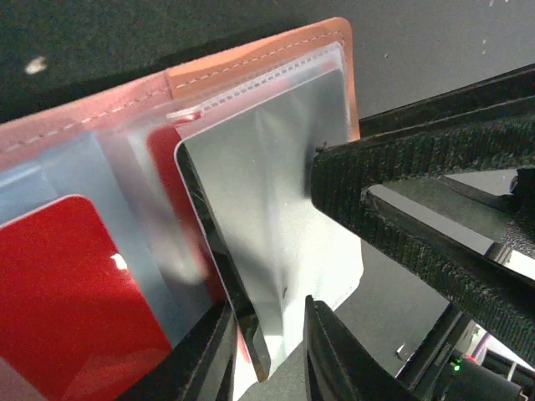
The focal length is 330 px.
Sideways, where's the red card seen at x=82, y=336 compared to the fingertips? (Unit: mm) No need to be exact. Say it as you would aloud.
thirty-six millimetres left
